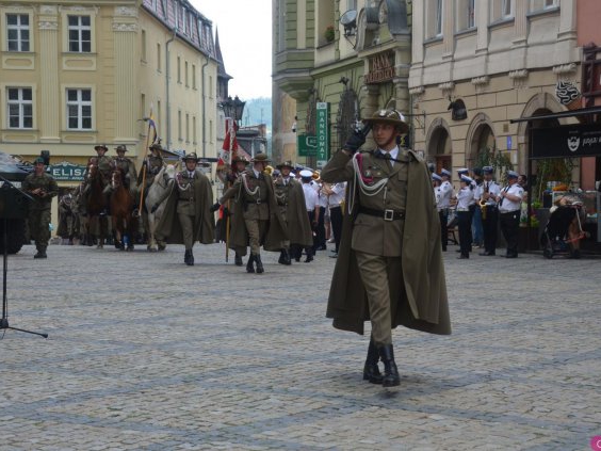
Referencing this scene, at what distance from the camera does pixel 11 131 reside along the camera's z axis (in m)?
58.6

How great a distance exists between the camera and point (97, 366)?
31.5ft

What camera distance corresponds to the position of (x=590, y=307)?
14.3 m

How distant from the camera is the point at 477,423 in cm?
745

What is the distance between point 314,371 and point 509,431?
93.8 inches

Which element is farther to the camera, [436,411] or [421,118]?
[421,118]

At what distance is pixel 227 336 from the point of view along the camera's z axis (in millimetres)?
11494

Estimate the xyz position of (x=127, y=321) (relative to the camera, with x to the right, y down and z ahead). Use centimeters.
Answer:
(-167, 93, 1272)

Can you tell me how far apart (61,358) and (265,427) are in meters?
3.18

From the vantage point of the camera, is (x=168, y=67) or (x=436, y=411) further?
(x=168, y=67)

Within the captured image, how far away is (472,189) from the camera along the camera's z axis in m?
26.3

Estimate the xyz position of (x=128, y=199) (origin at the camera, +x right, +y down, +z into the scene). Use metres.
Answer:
(-3.57, -0.53, 27.31)

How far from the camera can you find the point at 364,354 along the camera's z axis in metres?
10.3

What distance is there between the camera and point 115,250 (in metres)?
28.8

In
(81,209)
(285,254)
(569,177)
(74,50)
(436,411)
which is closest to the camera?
(436,411)

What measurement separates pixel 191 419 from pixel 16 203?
704 inches

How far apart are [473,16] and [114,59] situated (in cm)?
2879

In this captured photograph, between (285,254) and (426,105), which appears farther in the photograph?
(426,105)

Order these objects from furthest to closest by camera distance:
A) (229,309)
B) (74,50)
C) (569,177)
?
1. (74,50)
2. (569,177)
3. (229,309)

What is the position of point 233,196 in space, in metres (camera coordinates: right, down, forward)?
(-1.05, -0.45, 20.75)

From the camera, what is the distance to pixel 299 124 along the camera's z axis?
4875 cm

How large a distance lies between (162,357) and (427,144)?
25875 mm

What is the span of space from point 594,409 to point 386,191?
2.03 meters
